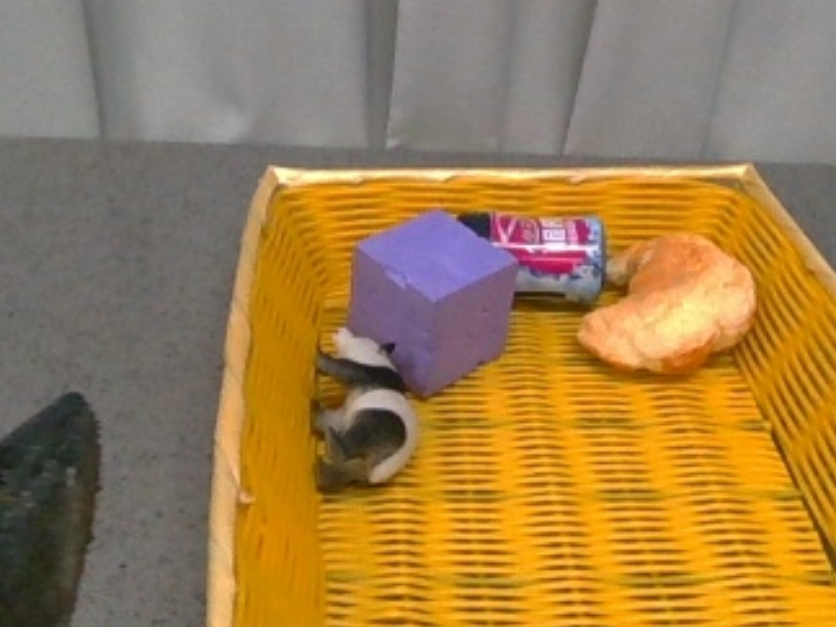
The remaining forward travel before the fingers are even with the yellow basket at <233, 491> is 19.1 cm.
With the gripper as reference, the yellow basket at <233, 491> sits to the left.
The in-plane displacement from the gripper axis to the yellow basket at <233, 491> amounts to 7.7 cm left and 18.9 cm down.
